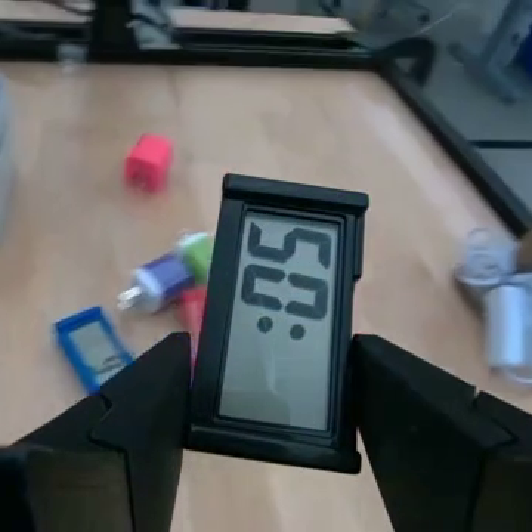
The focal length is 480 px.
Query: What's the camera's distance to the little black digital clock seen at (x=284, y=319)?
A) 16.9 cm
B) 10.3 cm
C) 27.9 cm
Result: B)
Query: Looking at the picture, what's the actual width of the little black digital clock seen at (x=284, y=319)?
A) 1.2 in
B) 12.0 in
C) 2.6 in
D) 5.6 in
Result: A)
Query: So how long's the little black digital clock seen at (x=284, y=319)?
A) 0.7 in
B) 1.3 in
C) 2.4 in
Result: C)
